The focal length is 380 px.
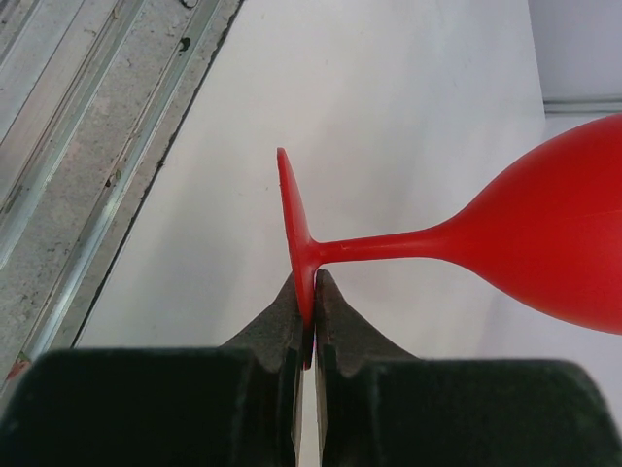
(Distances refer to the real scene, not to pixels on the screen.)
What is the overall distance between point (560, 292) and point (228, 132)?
0.592 feet

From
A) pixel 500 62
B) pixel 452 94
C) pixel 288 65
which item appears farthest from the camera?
pixel 500 62

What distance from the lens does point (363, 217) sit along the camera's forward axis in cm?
34.5

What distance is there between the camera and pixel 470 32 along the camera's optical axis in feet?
1.455

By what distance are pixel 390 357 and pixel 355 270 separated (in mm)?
281

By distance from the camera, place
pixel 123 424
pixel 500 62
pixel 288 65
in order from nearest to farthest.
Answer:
pixel 123 424
pixel 288 65
pixel 500 62

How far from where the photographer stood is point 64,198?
16.3 cm

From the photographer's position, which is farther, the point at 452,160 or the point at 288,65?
the point at 452,160

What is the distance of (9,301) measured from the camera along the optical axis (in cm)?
15.5

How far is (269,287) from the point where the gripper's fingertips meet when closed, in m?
0.126

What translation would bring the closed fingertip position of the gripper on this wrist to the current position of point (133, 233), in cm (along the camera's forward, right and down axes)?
(4.0, -8.8, -1.7)

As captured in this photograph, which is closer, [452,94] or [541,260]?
[541,260]

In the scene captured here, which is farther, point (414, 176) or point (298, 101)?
point (414, 176)

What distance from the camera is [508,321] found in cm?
73.5

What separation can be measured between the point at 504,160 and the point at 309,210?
491 mm

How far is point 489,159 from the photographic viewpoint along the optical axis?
22.71 inches

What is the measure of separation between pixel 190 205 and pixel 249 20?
0.111 m

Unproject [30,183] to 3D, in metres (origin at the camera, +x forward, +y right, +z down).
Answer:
(0.153, -0.116, -0.020)

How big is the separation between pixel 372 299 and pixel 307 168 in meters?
0.169

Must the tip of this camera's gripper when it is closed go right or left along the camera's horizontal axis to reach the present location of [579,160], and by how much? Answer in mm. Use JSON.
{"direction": "right", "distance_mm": 83}

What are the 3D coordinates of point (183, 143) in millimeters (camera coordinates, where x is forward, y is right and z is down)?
(201, -69, -48)

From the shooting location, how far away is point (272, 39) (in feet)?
0.760

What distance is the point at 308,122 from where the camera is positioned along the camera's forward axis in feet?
0.882

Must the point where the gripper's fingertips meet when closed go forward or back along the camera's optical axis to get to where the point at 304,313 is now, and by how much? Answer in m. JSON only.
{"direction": "back", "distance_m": 0.052}

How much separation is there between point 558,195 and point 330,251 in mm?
71

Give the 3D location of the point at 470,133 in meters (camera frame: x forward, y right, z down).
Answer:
(0.502, 0.208, -0.132)

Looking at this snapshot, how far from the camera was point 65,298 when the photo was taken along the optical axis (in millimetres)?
171
